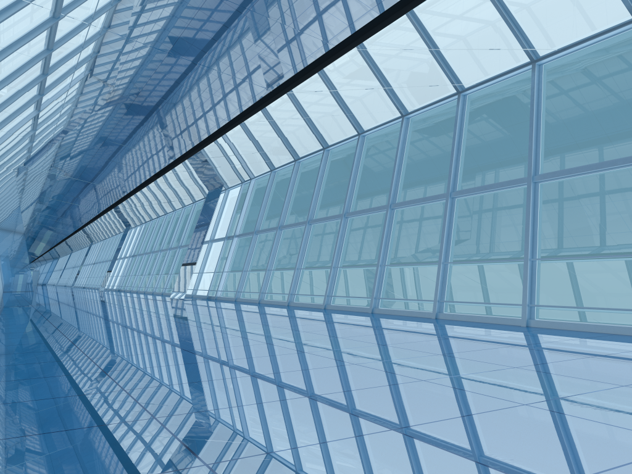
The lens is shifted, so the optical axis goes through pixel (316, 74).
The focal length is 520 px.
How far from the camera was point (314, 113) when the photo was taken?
1070cm

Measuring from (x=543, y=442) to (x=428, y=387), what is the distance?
4.50 ft

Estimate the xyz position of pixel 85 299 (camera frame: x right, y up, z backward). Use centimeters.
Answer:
(-968, -944, -2194)

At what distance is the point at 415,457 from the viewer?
7.66 ft

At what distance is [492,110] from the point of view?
52.7 meters

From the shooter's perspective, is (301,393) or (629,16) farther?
(629,16)

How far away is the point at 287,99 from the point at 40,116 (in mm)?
6312

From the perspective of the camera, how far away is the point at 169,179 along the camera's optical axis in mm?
16409

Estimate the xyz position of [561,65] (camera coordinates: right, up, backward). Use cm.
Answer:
(2635, 90, -5598)

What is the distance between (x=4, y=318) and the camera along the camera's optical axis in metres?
11.6

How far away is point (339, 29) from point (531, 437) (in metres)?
4.60

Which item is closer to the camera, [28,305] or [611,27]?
[611,27]

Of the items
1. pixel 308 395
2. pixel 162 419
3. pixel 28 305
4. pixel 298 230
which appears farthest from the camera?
pixel 298 230

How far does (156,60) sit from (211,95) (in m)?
1.29

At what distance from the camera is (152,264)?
50812 millimetres

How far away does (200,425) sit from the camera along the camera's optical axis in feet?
9.50

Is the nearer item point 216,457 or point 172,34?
point 216,457

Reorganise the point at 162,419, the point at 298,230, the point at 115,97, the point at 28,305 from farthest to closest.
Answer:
the point at 298,230 → the point at 28,305 → the point at 115,97 → the point at 162,419

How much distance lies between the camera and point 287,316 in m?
10.5

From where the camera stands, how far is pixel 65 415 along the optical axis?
3162 mm

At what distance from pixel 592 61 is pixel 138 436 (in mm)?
61827

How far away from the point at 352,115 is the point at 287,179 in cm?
3056

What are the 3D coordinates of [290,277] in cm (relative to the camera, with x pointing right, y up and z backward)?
(-175, -1386, -3564)
